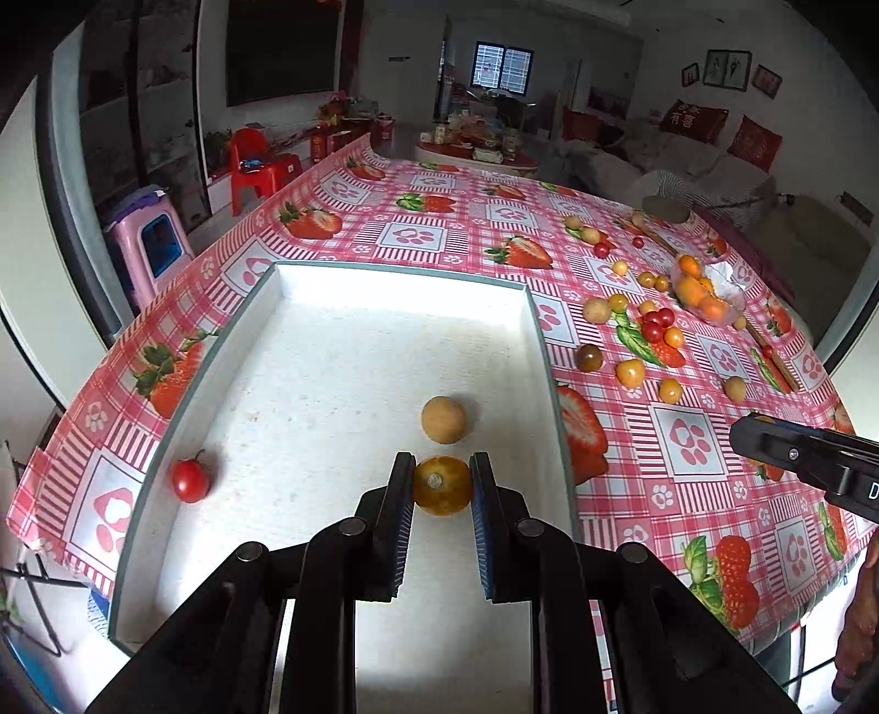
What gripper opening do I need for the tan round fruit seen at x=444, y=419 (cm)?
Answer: ~2.4 cm
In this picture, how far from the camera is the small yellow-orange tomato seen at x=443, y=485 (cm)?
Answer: ~11.3 cm
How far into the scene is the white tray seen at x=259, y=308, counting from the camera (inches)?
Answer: ~8.9 in
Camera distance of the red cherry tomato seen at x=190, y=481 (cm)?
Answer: ~13.4 cm
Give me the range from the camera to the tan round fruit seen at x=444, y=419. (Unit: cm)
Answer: ~17.5 cm
